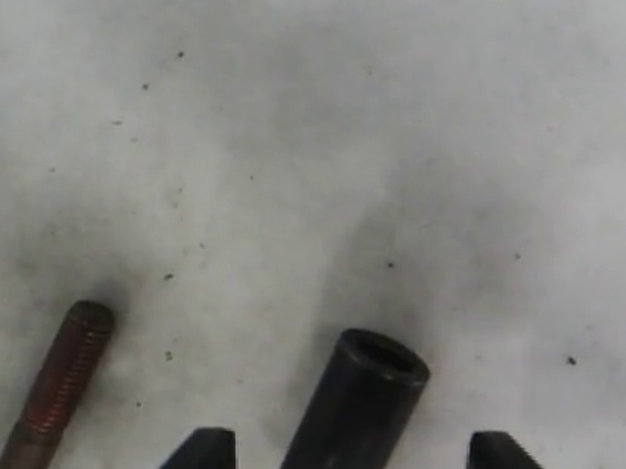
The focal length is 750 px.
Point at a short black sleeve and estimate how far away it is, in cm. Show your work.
Position in the image: (353, 430)
Edge pixels: (306, 412), (391, 453)
Size in pixels = √((391 - 306)² + (453 - 412)²) = 94 px
True size ≈ 1.7 cm
Distance from the camera = focal length · true size / size in pixels = 750 · 1.7 / 94 = 13.6 cm
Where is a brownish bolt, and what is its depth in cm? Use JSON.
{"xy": [22, 459], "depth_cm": 15.3}
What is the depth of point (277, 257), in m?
0.144
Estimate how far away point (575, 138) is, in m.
0.129
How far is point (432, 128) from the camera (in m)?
0.133
